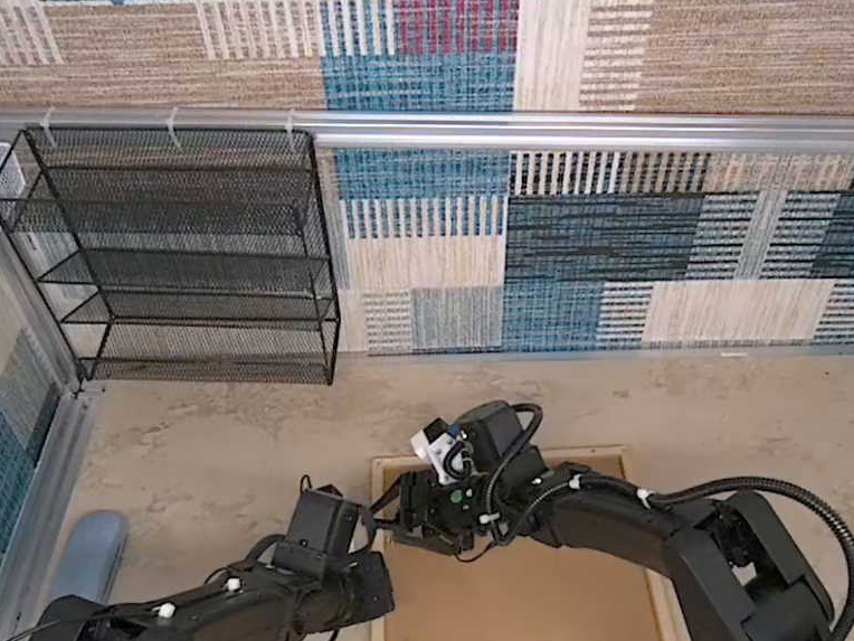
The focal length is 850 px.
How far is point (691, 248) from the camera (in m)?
1.149
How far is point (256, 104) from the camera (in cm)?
96.3
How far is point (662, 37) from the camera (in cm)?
91.7
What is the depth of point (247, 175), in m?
1.038
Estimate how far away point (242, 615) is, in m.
0.620
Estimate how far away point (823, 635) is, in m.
0.633
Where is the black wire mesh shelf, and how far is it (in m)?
(161, 256), 1.130 m
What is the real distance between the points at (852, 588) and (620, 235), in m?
0.666
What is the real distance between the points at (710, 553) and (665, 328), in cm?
68.5
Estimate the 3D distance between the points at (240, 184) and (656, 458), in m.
0.630
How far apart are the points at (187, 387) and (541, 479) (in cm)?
60.7
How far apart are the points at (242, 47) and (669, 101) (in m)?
0.483
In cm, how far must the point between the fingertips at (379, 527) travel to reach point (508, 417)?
23.5
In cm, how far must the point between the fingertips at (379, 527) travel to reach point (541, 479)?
24.8
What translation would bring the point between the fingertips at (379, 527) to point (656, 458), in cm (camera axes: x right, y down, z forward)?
35.4, -7.9, 11.5
